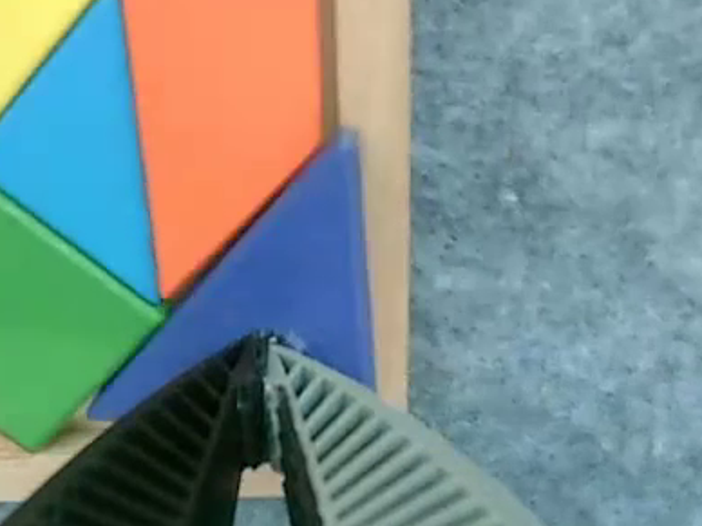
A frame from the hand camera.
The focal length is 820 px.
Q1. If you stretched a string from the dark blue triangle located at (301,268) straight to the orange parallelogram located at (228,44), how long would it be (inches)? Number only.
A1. 1.3

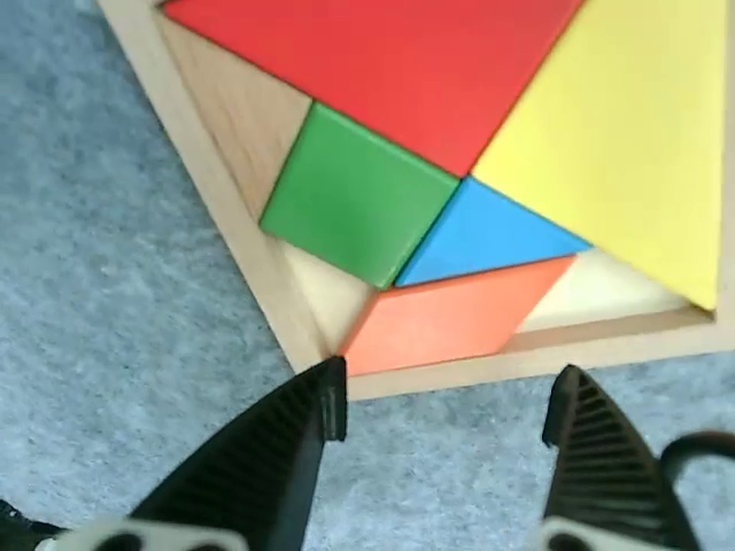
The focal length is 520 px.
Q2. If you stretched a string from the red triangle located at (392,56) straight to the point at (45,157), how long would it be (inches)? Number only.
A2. 3.7

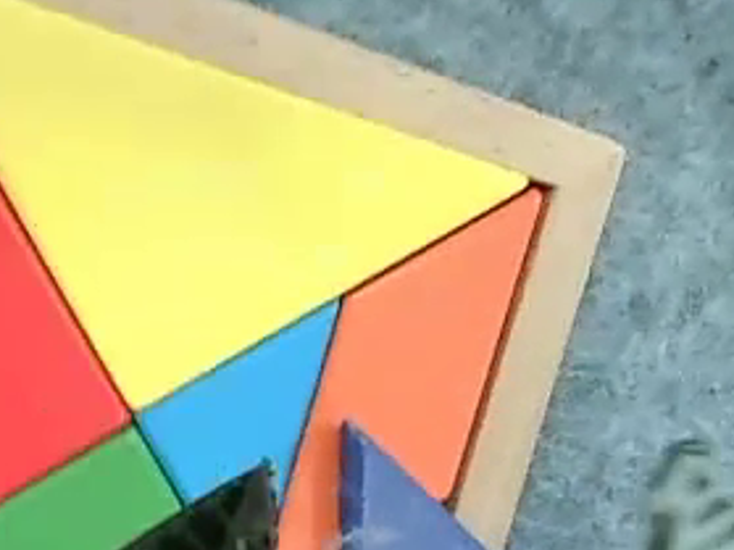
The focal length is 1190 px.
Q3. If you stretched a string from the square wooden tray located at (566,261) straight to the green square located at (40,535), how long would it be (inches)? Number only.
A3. 3.5

